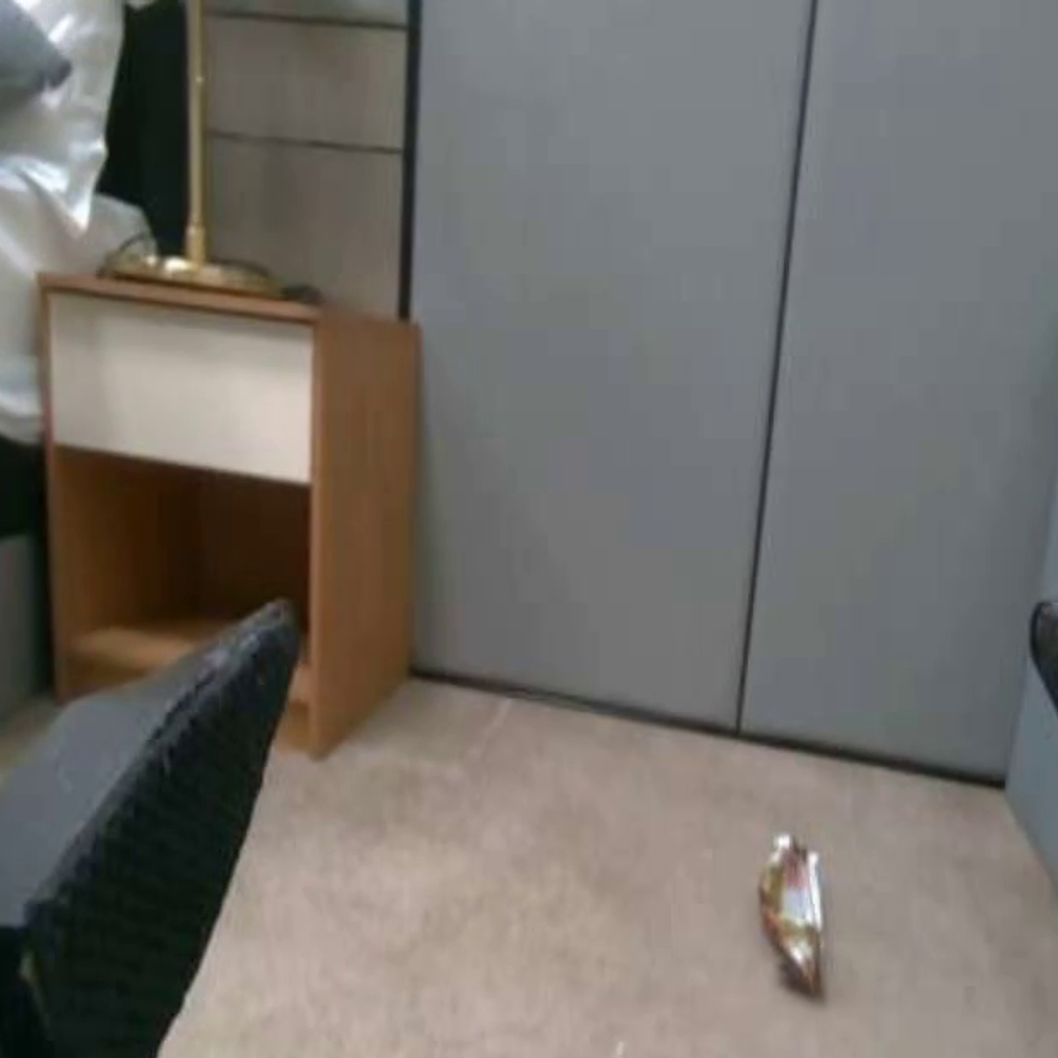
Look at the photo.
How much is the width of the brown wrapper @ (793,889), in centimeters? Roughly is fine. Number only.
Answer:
6
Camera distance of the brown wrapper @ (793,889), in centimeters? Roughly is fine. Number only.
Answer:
90
